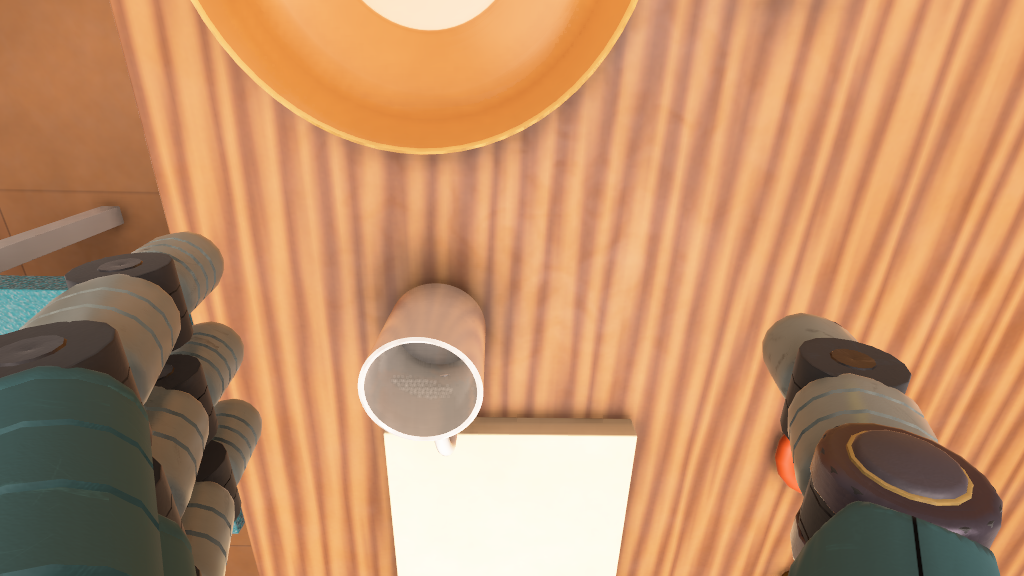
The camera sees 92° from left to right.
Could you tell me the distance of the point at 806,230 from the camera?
386mm

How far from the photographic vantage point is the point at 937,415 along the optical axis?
0.46 meters

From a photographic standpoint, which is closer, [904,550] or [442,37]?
[904,550]

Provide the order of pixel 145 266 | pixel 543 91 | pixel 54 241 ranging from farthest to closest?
pixel 54 241
pixel 543 91
pixel 145 266

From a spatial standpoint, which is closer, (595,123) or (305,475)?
(595,123)

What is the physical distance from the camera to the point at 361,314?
16.17 inches

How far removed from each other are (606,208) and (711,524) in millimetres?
355

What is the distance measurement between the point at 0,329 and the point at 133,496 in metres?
0.92

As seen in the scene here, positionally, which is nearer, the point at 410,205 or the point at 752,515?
the point at 410,205

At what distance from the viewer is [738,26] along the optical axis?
1.081 feet

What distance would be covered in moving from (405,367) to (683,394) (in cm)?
24.5

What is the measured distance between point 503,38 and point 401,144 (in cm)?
9.6

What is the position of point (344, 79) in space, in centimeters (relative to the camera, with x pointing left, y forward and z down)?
(10.7, 31.9, -13.3)

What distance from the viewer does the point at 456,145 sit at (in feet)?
0.98

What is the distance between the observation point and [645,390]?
0.44 m

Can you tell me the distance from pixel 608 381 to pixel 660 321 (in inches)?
2.78

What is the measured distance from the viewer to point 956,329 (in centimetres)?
42.2

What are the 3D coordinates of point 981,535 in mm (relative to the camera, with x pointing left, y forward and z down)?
(-95, 101, 50)

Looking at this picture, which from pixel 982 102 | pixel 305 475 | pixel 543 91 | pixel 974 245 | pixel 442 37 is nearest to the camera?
pixel 543 91

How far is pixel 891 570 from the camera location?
0.09 metres

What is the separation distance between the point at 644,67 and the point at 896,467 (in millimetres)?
296

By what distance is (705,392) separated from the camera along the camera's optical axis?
1.460 feet

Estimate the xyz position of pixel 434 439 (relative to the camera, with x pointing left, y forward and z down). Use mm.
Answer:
(53, 342, 104)
